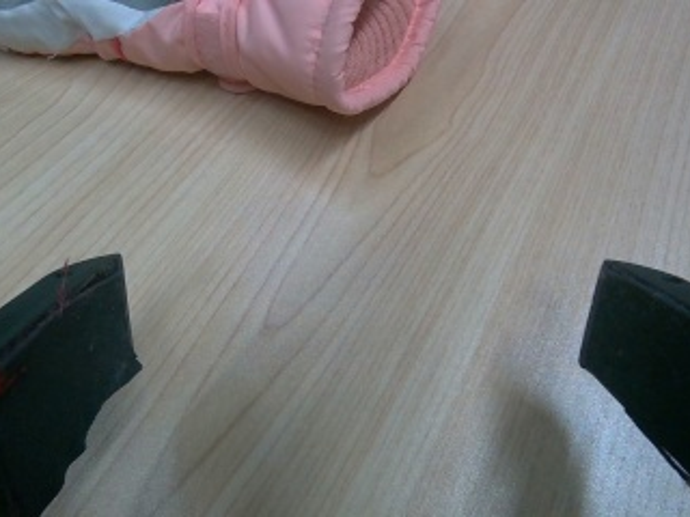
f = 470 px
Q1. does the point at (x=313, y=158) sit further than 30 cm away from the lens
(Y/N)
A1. N

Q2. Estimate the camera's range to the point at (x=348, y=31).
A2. The depth is 13.2 cm.

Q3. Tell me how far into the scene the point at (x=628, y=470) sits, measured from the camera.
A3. Approximately 9.9 cm.

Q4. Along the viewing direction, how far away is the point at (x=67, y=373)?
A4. 7.1 cm or so.

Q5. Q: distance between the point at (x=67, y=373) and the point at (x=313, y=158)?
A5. It comes to 10.1 cm.

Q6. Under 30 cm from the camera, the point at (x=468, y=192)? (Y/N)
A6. Y

